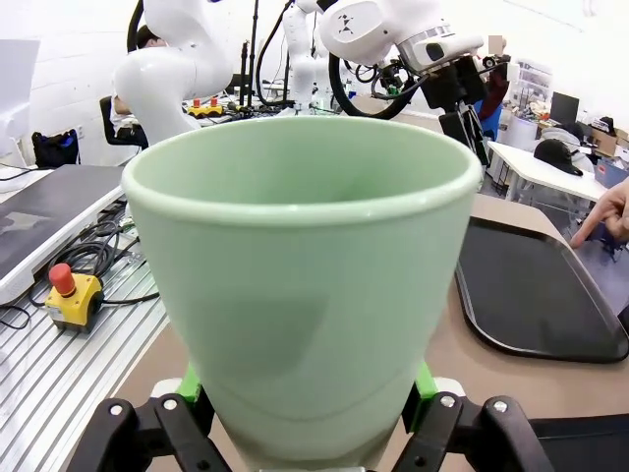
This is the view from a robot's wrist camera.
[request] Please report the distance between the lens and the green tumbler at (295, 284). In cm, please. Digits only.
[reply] 5.5
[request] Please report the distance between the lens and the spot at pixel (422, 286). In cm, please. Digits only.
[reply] 6.4
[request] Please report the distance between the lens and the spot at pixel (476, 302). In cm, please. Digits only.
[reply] 41.0
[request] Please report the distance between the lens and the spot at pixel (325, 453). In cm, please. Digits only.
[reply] 9.1
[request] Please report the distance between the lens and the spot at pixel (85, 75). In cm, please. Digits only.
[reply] 256.4
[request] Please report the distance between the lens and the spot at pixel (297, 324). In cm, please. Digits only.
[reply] 6.0
